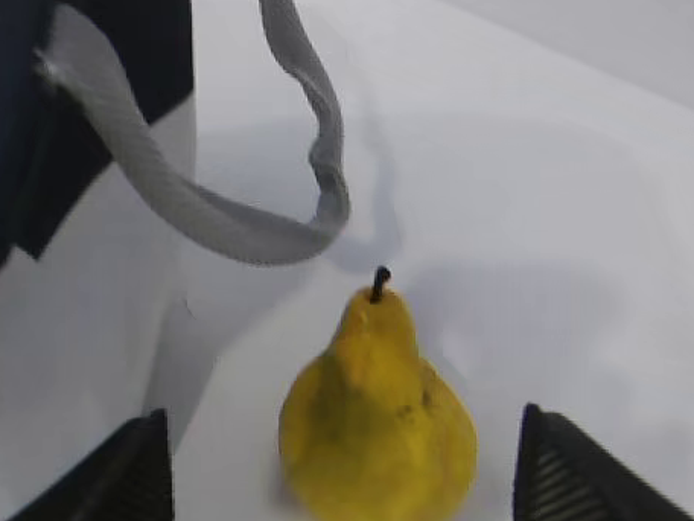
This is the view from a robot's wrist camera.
If you spun the picture half a turn, which of the pear at x=376, y=431 or the grey webbing handle at x=267, y=238 would sit higher in the frame?
the pear
Which side edge of the image does the pear at x=376, y=431 fail to be nearer to than the grey webbing handle at x=267, y=238, left or right?
left
Suppose the picture is reflected across a vertical line. Would the pear at x=376, y=431 then sit to the right or left of the grey webbing handle at x=267, y=238?
left
